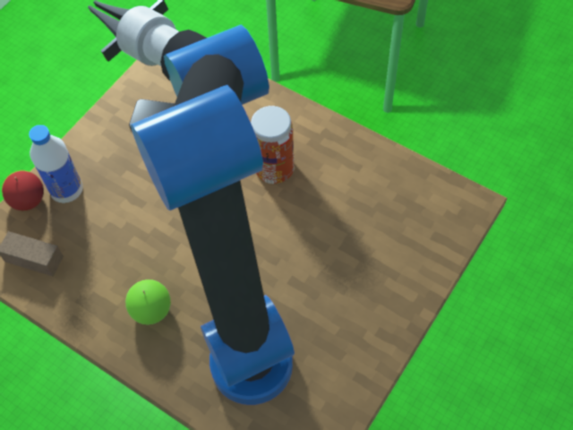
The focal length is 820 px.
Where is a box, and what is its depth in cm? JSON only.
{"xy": [30, 253], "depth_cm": 133.0}
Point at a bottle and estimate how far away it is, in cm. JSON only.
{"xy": [55, 165], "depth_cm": 133.0}
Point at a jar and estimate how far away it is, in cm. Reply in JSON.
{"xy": [275, 143], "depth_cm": 132.6}
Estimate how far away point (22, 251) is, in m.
1.33
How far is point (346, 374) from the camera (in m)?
1.25
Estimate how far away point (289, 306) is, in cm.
131.3
